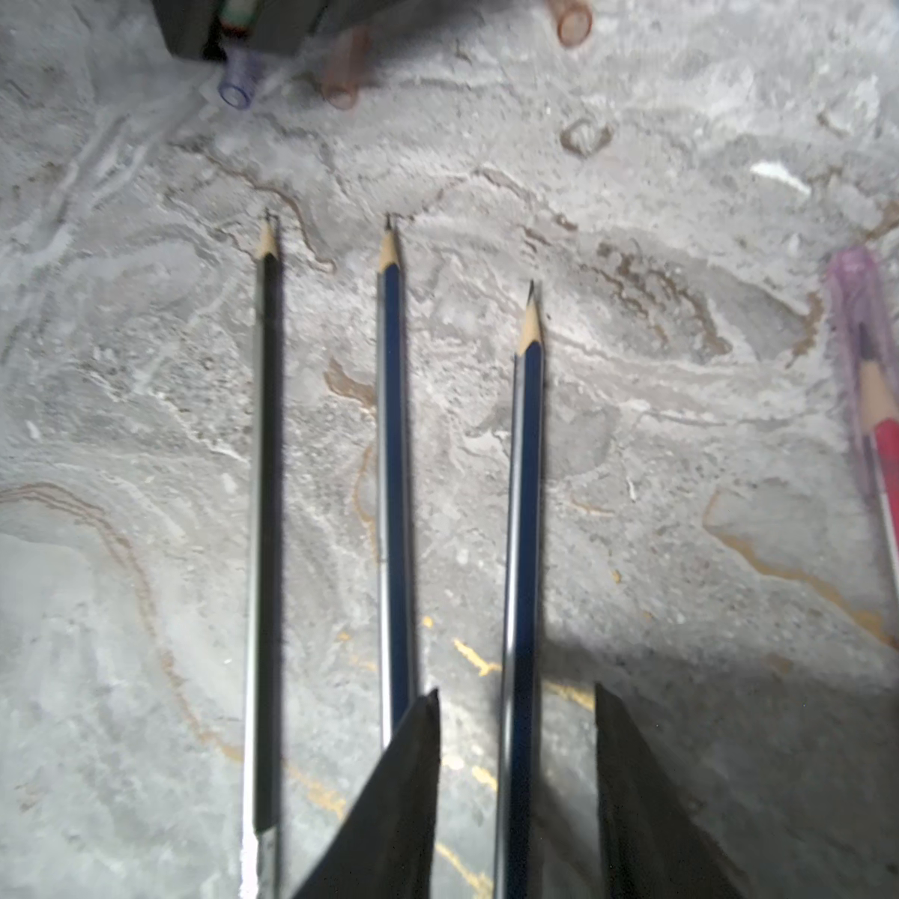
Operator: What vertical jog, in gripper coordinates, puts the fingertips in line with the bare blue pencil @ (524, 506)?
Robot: Up 0.9 in.
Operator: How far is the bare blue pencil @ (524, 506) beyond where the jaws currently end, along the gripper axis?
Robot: 1.4 in.
